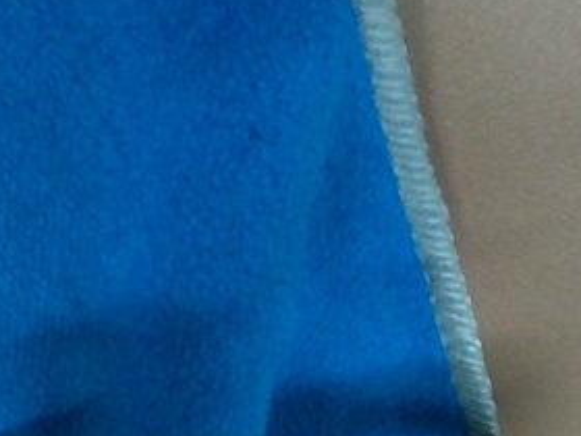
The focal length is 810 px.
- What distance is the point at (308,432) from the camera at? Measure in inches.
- 5.9 in
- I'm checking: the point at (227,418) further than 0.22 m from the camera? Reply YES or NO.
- NO
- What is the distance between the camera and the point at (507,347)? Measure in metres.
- 0.146 m
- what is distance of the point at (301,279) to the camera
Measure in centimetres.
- 13.6 cm
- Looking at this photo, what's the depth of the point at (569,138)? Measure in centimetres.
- 12.9 cm
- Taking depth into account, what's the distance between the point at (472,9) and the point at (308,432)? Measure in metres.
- 0.081 m
